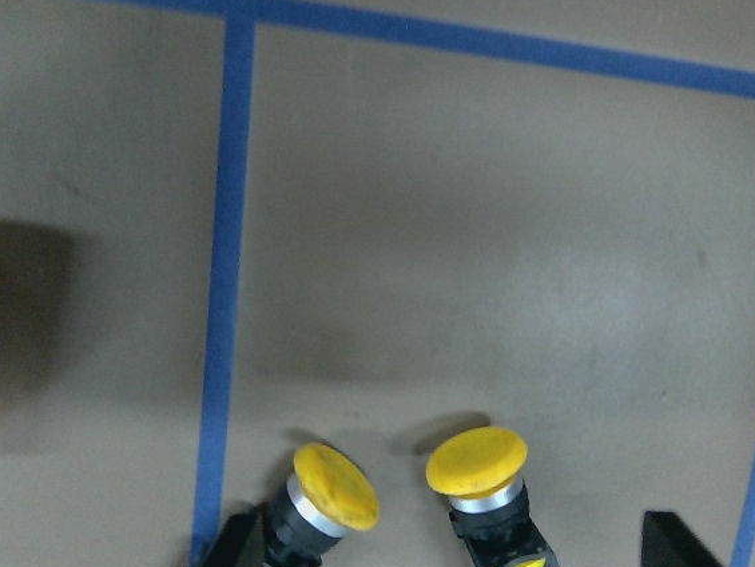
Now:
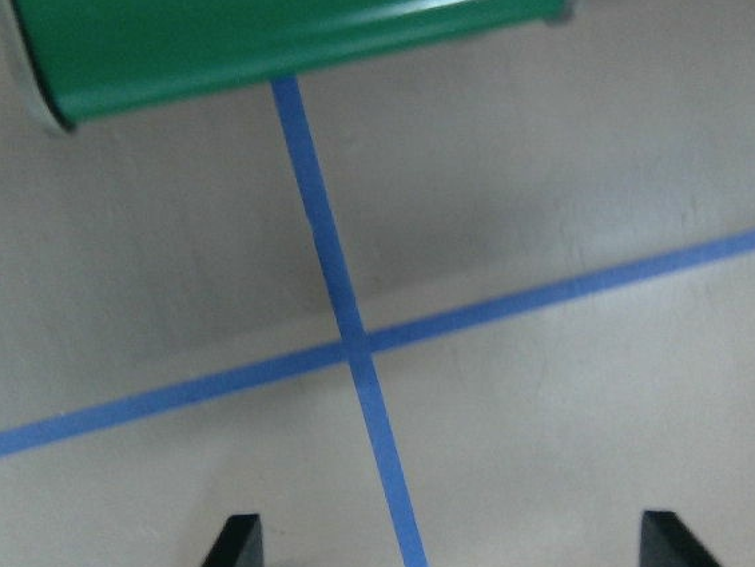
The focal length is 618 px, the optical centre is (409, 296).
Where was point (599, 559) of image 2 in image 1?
[438, 377]
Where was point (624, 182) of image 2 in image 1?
out of view
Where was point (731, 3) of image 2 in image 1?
out of view
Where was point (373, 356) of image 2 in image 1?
[257, 24]
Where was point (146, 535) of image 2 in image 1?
out of view
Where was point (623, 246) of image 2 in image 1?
[581, 22]
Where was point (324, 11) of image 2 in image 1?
out of view
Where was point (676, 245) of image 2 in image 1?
[640, 47]
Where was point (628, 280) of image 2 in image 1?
[575, 64]
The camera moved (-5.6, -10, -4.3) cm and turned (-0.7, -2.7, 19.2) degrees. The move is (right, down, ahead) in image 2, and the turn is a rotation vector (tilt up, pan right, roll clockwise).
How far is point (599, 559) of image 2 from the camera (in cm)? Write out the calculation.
Match in image 1: (438, 377)
Lens distortion: small
With the camera's turn undone = (438, 377) rotated by (0.7, 2.7, -19.2) degrees = (491, 351)
Disparity in y = 351 − 559 = -208 px
Pixels from centre = 351 − 296 = 55 px
Depth = (focal length × move down − pixels from centre × move ahead) ÷ disparity = (618 × (-10) − 55 × (-4.3)) ÷ (-208) = (-6180 − (-236.5)) ÷ (-208) = -5943.5 ÷ (-208) = 28.6 cm
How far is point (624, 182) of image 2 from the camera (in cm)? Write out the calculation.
Match in image 1: out of view, so can't triangulate
Depth ≈ 26.6 cm
